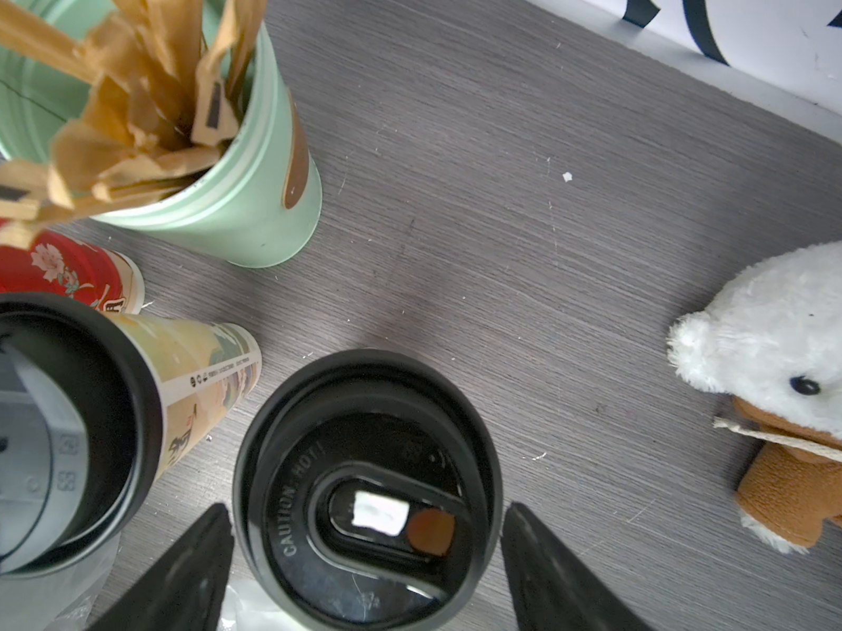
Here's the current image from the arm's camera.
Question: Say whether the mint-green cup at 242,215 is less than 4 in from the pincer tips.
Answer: no

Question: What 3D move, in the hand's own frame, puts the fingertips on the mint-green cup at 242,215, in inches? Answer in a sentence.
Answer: Go 2.5 in to the left, 2.1 in up and 4.1 in forward.

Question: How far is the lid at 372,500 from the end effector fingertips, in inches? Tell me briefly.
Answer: Roughly 0.4 in.

